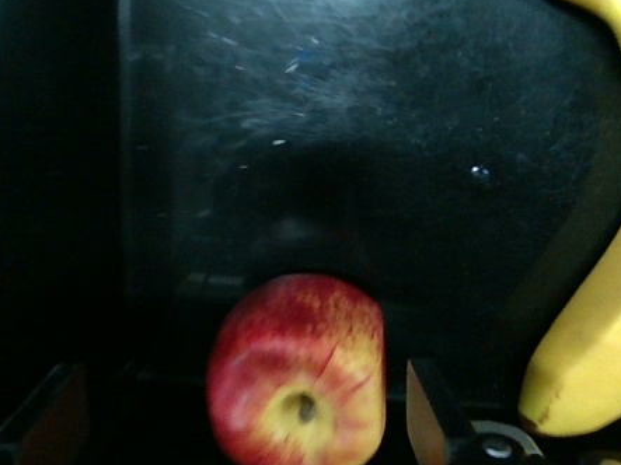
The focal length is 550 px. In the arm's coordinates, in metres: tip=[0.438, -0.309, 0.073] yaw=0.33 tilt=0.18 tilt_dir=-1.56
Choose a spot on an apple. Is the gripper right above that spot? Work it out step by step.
Apple: pixel (297, 398)
Where the gripper would land: (259, 325)
Error right in the image ≈ 0.014 m
Error up in the image ≈ -0.025 m
Image right, in the arm's axes = (cos(yaw), sin(yaw)) = (cos(0.33), sin(0.33)) = (0.946, 0.324)
Image up, in the arm's axes = (-sin(yaw), cos(yaw)) = (-0.324, 0.946)
Move = error right · image right + error up · image up = 0.014 · (0.946, 0.324) + (-0.025) · (-0.324, 0.946) = (0.021, -0.019) m
Target = tip + move = (0.438, -0.309) + (0.021, -0.019) = (0.459, -0.328) m
Length of the move = √(0.021² + (-0.019)²) = 0.028 m
Lined up (within 0.02 m)? 0.028 ≥ 0.02, so no
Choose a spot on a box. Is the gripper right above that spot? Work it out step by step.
Box: pixel (254, 79)
Where the gripper would land: (259, 325)
Error right in the image ≈ -0.004 m
Error up in the image ≈ 0.081 m
Image right, in the arm's axes = (cos(yaw), sin(yaw)) = (cos(0.33), sin(0.33)) = (0.946, 0.324)
Image up, in the arm's axes = (-sin(yaw), cos(yaw)) = (-0.324, 0.946)
Move = error right · image right + error up · image up = -0.004 · (0.946, 0.324) + 0.081 · (-0.324, 0.946) = (-0.030, 0.075) m
Target = tip + move = (0.438, -0.309) + (-0.030, 0.075) = (0.408, -0.234) m
Length of the move = √((-0.030)² + 0.075²) = 0.081 m
Lined up (within 0.02 m)? 0.081 ≥ 0.02, so no
